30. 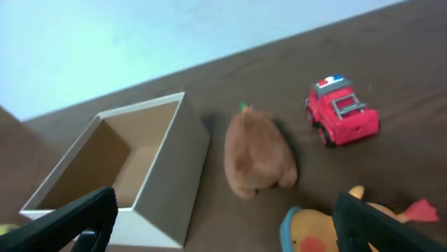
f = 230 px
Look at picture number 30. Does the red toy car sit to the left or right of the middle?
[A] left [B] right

B

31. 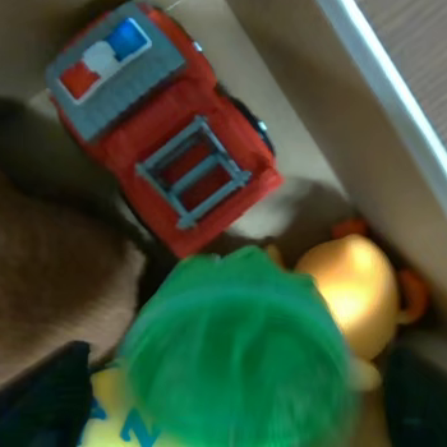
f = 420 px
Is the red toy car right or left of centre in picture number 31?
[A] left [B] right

A

